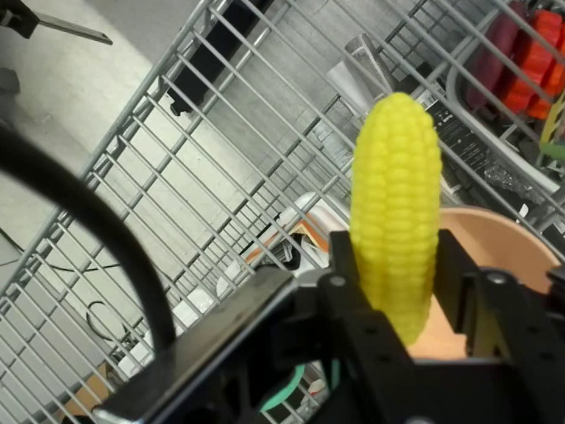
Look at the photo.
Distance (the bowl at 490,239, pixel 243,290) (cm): 17.9
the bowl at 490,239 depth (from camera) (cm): 24.5
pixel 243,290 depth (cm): 12.0
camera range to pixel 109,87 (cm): 119.8
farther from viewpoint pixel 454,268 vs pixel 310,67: pixel 310,67
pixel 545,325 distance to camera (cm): 9.4
